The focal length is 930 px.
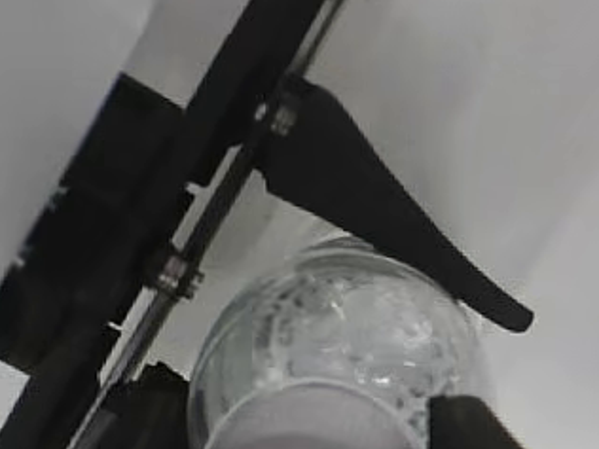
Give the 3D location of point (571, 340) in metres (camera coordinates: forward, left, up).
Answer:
(0.266, -0.079, -0.033)

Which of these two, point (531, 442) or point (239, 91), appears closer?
point (239, 91)

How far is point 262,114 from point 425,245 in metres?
0.041

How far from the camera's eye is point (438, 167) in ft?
0.878

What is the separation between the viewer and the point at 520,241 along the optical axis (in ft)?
0.873

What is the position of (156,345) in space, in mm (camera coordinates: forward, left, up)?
(281, 43, -37)

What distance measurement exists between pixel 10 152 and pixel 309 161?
78 millimetres

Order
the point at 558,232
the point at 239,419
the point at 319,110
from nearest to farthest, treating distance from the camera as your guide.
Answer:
the point at 239,419 → the point at 319,110 → the point at 558,232

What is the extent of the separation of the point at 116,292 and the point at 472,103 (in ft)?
0.459

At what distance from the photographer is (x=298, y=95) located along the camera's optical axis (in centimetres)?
18.2

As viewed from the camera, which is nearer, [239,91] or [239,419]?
[239,419]

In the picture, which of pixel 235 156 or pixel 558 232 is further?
pixel 558 232

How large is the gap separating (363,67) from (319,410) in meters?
0.182

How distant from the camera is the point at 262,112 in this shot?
0.181m

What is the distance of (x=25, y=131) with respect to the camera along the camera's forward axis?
110 mm

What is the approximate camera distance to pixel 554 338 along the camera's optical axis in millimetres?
267

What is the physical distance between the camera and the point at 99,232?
0.513ft

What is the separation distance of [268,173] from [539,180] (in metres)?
0.112

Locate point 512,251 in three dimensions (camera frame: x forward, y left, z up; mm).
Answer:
(267, -61, -8)

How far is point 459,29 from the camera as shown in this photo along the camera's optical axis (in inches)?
10.41

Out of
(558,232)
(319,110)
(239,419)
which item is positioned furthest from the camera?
(558,232)

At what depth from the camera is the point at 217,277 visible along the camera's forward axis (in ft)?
0.903

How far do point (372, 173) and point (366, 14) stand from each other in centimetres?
10.0
